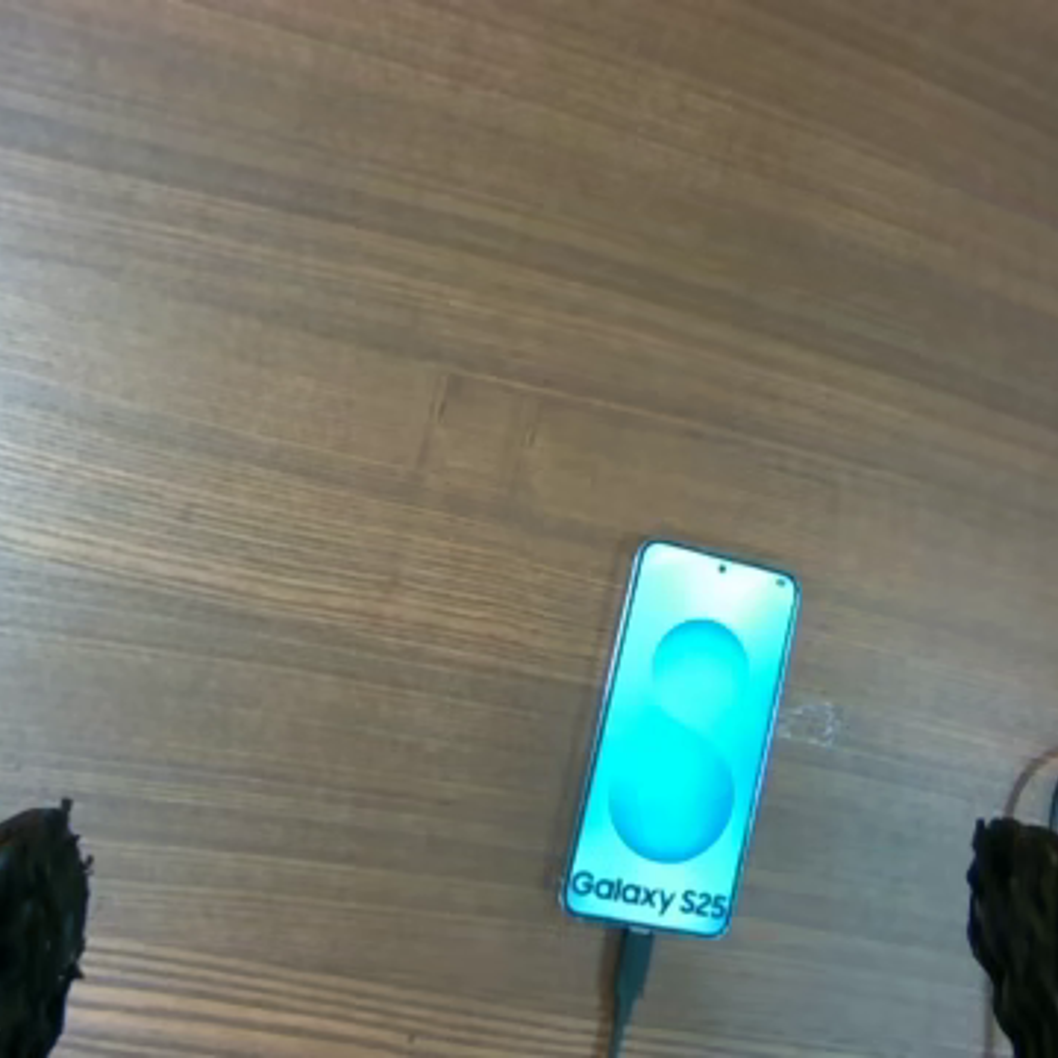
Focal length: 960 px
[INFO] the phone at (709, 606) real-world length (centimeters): 14.6
